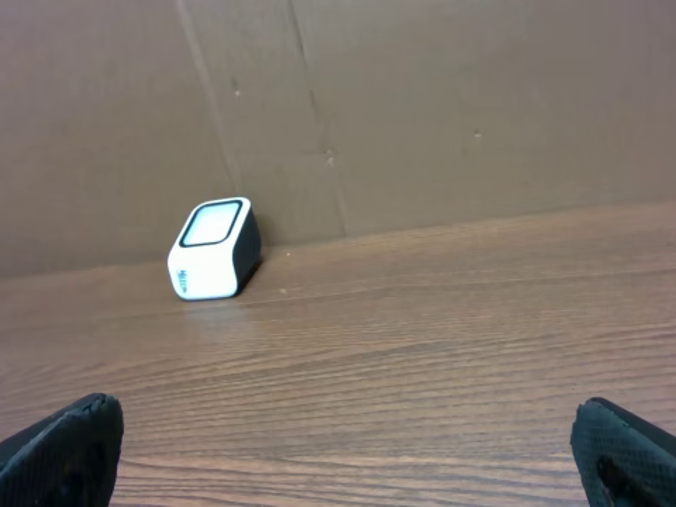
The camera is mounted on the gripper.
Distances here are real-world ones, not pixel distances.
**Question:** How far would I have to move to get from the spot at pixel (x=165, y=264) to the spot at pixel (x=642, y=26) in a straight line? Reply in plain English.
**Answer:** Measured in 3D, the distance from the spot at pixel (x=165, y=264) to the spot at pixel (x=642, y=26) is 69.9 cm.

**Question:** What's the spatial distance between the spot at pixel (x=566, y=168) and the spot at pixel (x=240, y=169)? Reply in plain English.
**Answer:** A string stretched from the spot at pixel (x=566, y=168) to the spot at pixel (x=240, y=169) would measure 43.8 cm.

**Question:** closer one? the spot at pixel (x=165, y=264) / the spot at pixel (x=566, y=168)
Reply in plain English.
**Answer:** Checking the spot at pixel (x=165, y=264) against the spot at pixel (x=566, y=168), the one with less depth is the spot at pixel (x=566, y=168).

**Question:** Tell me the distance between the spot at pixel (x=404, y=465) and the spot at pixel (x=14, y=290). Reply in plain English.
**Answer:** Going straight from the spot at pixel (x=404, y=465) to the spot at pixel (x=14, y=290) covers 74.0 cm.

